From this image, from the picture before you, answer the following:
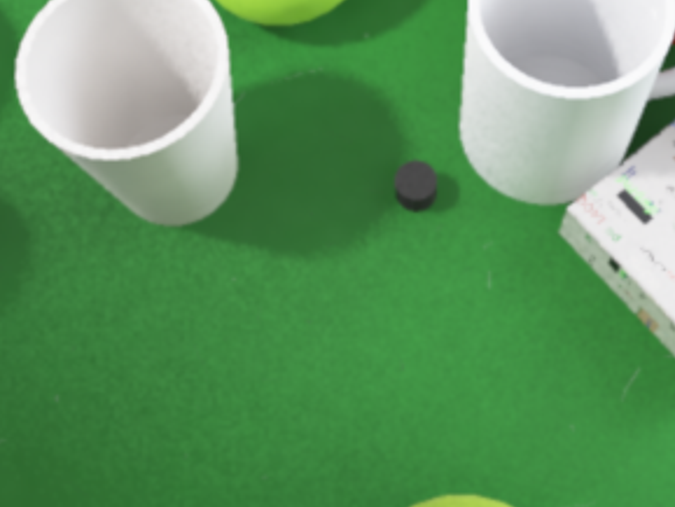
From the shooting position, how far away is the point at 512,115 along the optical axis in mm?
410

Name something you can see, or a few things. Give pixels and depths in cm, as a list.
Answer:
- mug [573, 36]: 47.4 cm

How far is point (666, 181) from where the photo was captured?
0.45 meters

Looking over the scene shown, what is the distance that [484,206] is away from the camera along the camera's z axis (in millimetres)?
480

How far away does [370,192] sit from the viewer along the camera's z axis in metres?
0.48

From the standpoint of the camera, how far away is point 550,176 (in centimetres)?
44.9

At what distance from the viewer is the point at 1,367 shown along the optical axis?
47.2 cm

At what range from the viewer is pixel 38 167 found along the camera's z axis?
0.50 meters
